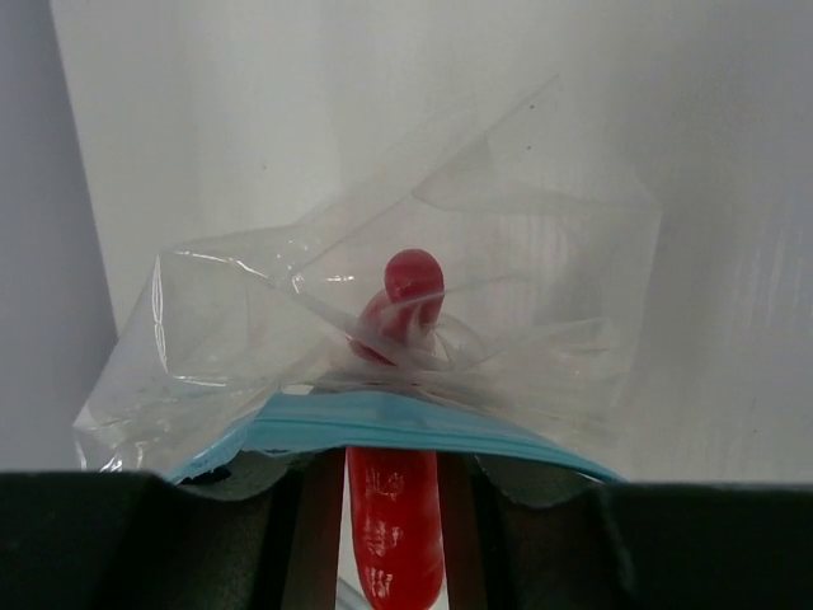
**Question:** Please report the distance between the fingertips and the red chili pepper.
**Answer:** Approximately 3.0 centimeters.

**Question:** In order to align with the light blue zip strip, should the arm translate left or right?
**Answer:** Left.

**Question:** Find the distance between the light blue zip strip and the camera.
**Answer:** Approximately 9.9 centimeters.

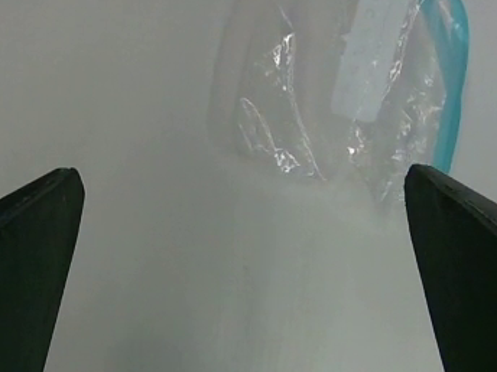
**Question:** Please report the distance between the fingertips and the light blue zip strip.
**Answer:** Approximately 41.2 centimeters.

